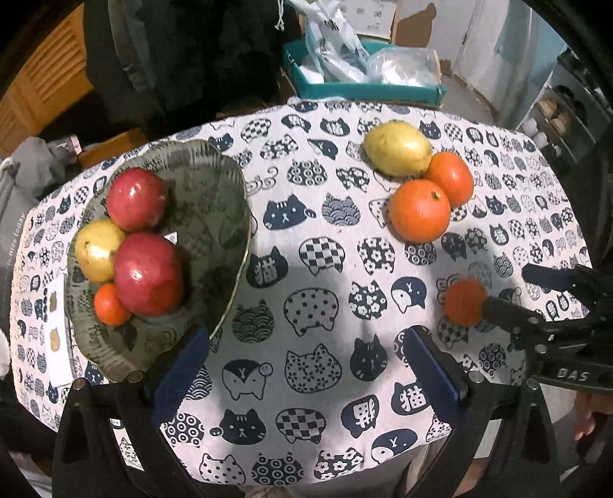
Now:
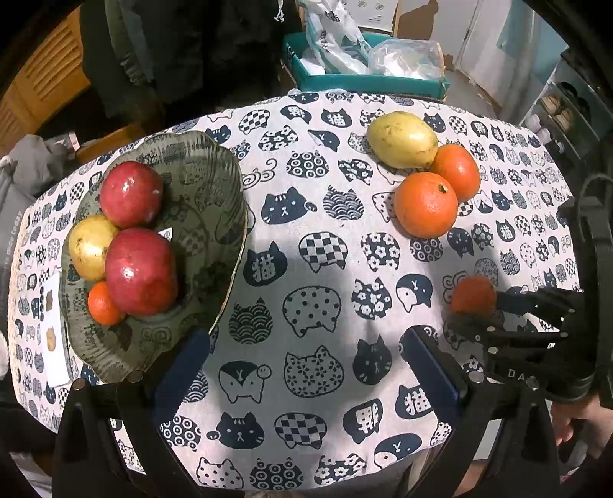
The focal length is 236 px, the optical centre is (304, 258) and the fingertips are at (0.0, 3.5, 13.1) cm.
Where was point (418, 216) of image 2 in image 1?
[411, 222]
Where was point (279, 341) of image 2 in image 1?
[280, 340]
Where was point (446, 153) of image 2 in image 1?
[440, 160]
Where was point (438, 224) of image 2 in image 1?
[430, 229]
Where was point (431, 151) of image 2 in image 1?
[425, 159]
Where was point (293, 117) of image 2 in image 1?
[293, 127]
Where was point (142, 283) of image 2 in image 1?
[150, 285]
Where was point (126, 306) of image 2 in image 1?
[133, 307]
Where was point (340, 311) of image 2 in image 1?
[337, 312]
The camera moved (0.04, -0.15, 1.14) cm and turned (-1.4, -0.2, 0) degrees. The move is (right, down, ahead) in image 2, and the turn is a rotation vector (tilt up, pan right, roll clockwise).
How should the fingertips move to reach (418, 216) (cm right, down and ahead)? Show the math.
Match in image 1: (411, 222)
Lens distortion: small
Corrected for the turn = (411, 222) rotated by (1.4, 0.2, 0) degrees = (412, 216)
Parallax in x = 412 - 418 = -6 px, too small to triangulate
Depth ≈ 17.9 cm
Right of the camera ≈ 9.5 cm
Down from the camera ≈ -3.5 cm
Offset = (right, down, depth) - fingertips = (9.5, -3.5, 17.9) - (0.0, 3.5, 13.1) = (9.5, -7.0, 4.8) cm
Would the fingertips close on that exact spot? no
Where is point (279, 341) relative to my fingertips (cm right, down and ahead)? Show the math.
Match in image 1: (280, 340)
Lens distortion: small
Corrected for the turn = (280, 340) rotated by (1.4, 0.2, 0) degrees = (281, 334)
Parallax in y = 334 - 341 = -7 px, too small to triangulate
Depth ≈ 16.3 cm
Right of the camera ≈ -1.8 cm
Down from the camera ≈ 6.0 cm
Offset = (right, down, depth) - fingertips = (-1.8, 6.0, 16.3) - (0.0, 3.5, 13.1) = (-1.8, 2.5, 3.2) cm
Would the fingertips close on that exact spot? no
